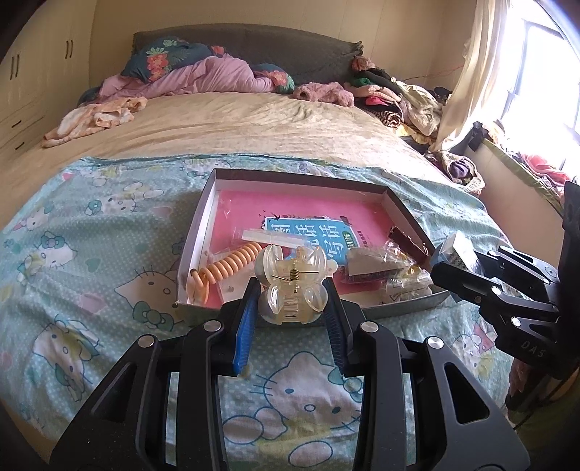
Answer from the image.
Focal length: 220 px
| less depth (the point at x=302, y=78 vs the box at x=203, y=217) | the box at x=203, y=217 |
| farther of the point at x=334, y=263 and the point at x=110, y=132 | the point at x=110, y=132 |
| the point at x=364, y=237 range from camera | 30.0 centimetres |
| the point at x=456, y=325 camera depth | 21.1 centimetres |
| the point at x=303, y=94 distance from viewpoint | 121.6 centimetres |
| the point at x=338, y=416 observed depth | 13.4 centimetres |
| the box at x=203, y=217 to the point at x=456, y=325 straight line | 35.2 centimetres |
